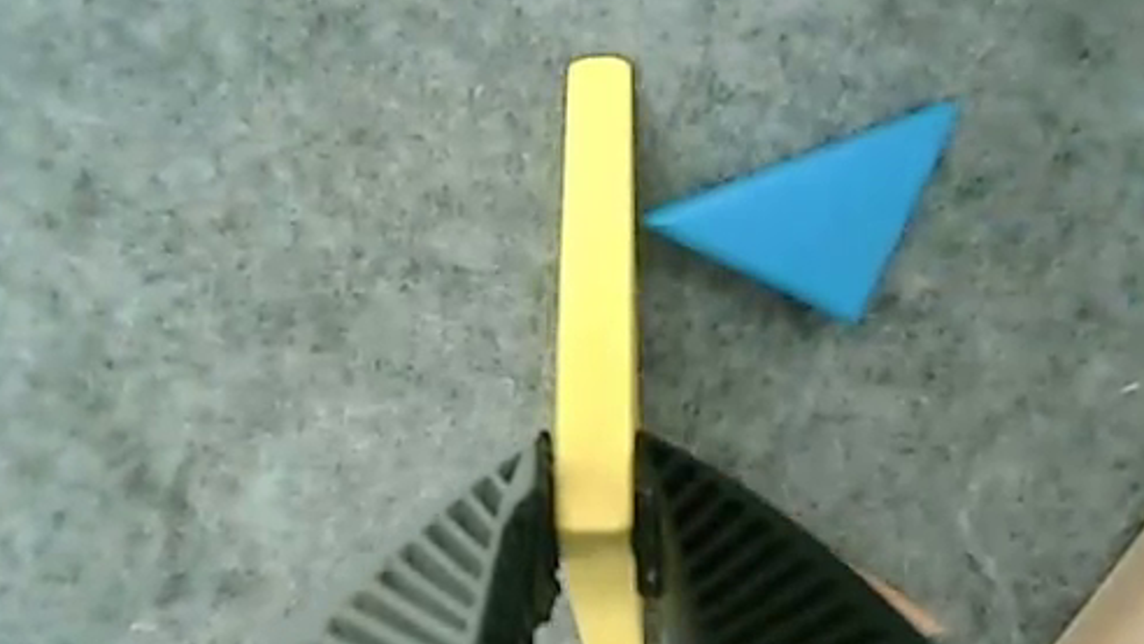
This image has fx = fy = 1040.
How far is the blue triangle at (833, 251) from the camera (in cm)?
13.7
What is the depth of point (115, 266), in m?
0.133
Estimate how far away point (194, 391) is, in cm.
13.9
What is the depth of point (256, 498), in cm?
14.2
